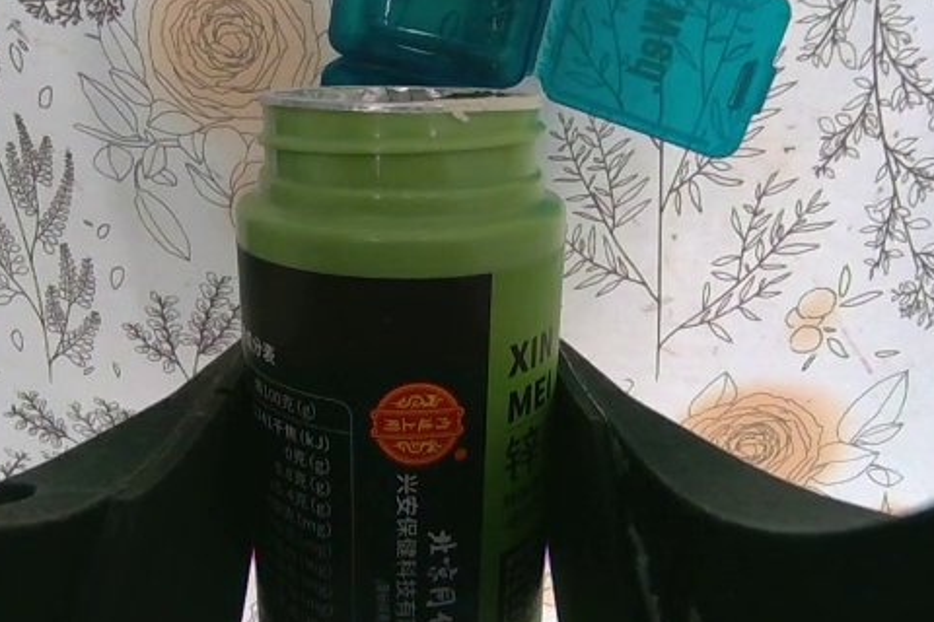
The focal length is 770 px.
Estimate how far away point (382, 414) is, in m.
0.098
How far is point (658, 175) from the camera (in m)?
0.176
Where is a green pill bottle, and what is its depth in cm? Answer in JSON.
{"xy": [403, 224], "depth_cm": 9.3}
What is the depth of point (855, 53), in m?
0.162
